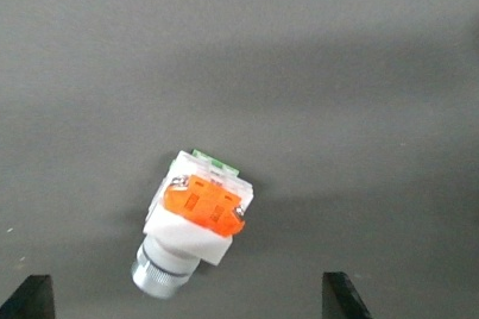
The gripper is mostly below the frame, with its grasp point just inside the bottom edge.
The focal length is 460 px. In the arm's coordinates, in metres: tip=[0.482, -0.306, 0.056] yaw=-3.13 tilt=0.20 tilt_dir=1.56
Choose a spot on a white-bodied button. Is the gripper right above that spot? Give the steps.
White-bodied button: pixel (191, 227)
Where the gripper would land: (195, 248)
Gap right in the picture ≈ -0.001 m
Gap up in the picture ≈ 0.011 m
Picture right, in the arm's axes = (cos(yaw), sin(yaw)) = (cos(-3.13), sin(-3.13)) = (-1.000, -0.012)
Picture up, in the arm's axes = (-sin(yaw), cos(yaw)) = (0.012, -1.000)
Move = gap right × picture right + gap up × picture up = -0.001 × (-1.000, -0.012) + 0.011 × (0.012, -1.000) = (0.001, -0.011) m
Target = tip + move = (0.482, -0.306) + (0.001, -0.011) = (0.483, -0.317) m
Distance to move = √(0.001² + (-0.011)²) = 0.011 m
Lined up (within 0.02 m)? 0.011 < 0.02, so yes
